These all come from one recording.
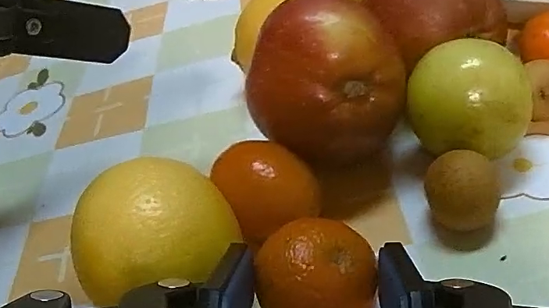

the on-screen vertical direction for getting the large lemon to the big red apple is up
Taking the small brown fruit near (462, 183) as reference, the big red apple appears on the left side in the photo.
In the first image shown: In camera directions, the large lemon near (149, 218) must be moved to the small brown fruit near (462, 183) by 9.4 cm to the right, 0.7 cm up and 2.9 cm forward.
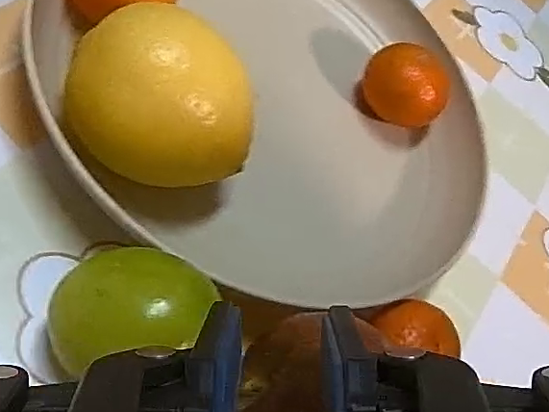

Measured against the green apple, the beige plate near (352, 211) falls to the right in the image.
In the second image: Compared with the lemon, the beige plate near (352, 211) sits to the right in the photo.
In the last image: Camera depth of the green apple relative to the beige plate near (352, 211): closer.
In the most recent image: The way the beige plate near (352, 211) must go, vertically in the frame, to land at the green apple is down.
